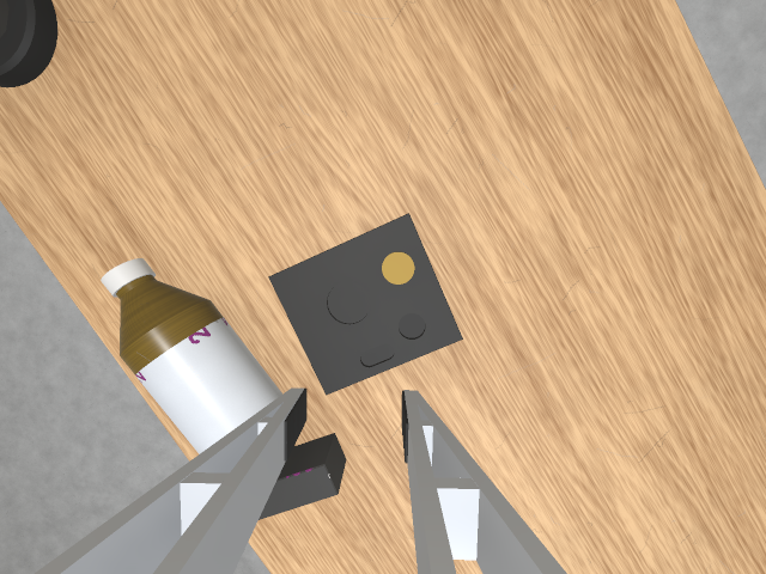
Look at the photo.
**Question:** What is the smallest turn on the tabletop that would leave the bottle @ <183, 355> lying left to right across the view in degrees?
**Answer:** 55

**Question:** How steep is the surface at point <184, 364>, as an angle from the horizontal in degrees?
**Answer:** 25

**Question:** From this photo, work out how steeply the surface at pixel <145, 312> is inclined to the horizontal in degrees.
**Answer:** 39

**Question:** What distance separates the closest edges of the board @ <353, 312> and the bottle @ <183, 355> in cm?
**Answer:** 2.5

